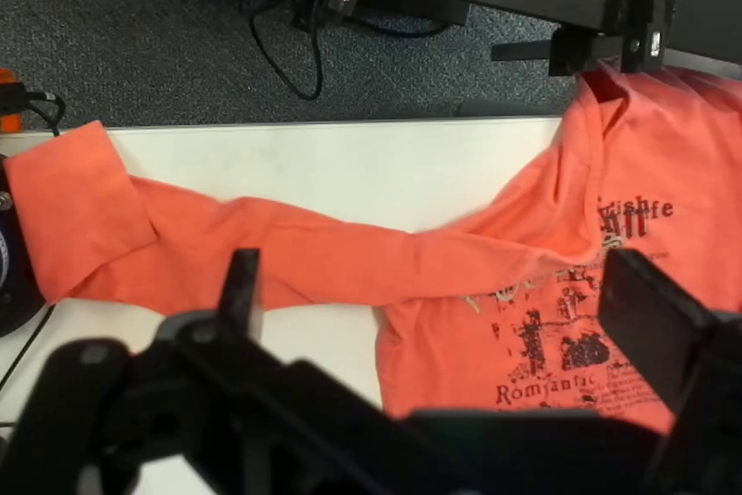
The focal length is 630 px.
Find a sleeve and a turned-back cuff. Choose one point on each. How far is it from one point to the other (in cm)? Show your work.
Sleeve: pixel (305, 252), depth ≈ 53.3 cm
Turned-back cuff: pixel (81, 209), depth ≈ 49.3 cm
Gap across the image ≈ 17.9 cm
Depth gap = 53.3 − 49.3 = 4.0 cm
Total distance = √(gap across the image² + depth gap²) = √(17.9² + 4.0²) = 18.3 cm
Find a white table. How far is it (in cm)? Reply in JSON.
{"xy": [312, 169], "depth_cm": 54.3}
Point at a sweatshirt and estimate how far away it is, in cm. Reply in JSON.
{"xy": [493, 272], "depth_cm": 56.3}
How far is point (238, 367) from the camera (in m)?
0.103
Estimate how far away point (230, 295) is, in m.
0.130
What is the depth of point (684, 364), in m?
0.125
